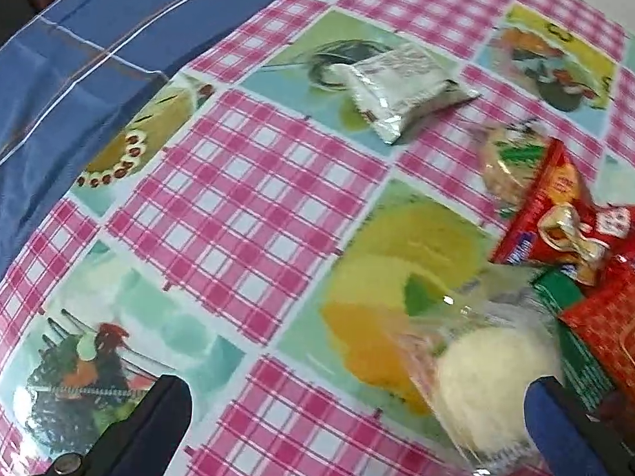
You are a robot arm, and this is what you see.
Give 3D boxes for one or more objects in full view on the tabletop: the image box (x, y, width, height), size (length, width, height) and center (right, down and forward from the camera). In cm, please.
1. small clear snack packet: [332, 43, 147, 101], [7.7, 6.1, 1.9], [5.5, -9.9, 24.3] cm

